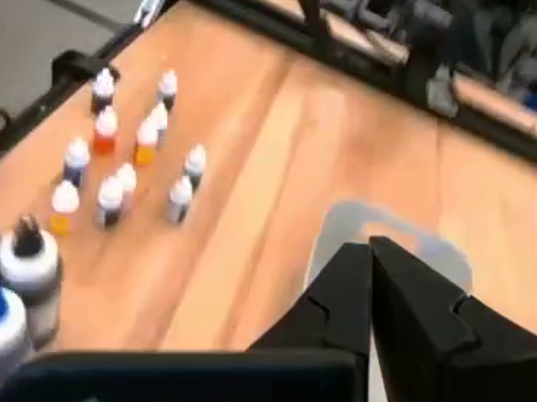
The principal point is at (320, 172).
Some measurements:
Q: Position of the bottle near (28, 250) w.r.t. the fingertips, camera axes x right, y down, z forward, in centimeters.
A: (-16.4, 2.3, 13.8)
